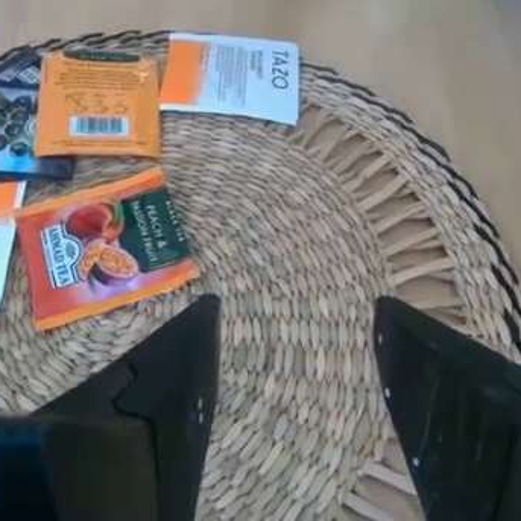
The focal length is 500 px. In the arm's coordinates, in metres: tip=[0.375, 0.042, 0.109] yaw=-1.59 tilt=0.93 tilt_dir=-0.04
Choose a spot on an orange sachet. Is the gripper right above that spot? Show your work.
Orange sachet: pixel (101, 85)
Going straight down, the gripper lands at: (263, 435)
Error right in the image ≈ -0.092 m
Error up in the image ≈ 0.184 m
Image right, in the arm's axes = (cos(yaw), sin(yaw)) = (cos(-1.59), sin(-1.59)) = (-0.019, -1.000)
Image up, in the arm's axes = (-sin(yaw), cos(yaw)) = (1.000, -0.019)
Move = error right · image right + error up · image up = -0.092 · (-0.019, -1.000) + 0.184 · (1.000, -0.019) = (0.186, 0.089) m
Target = tip + move = (0.375, 0.042) + (0.186, 0.089) = (0.561, 0.131) m
Distance to move = √(0.186² + 0.089²) = 0.206 m
Lined up (within 0.02 m)? 0.206 ≥ 0.02, so no
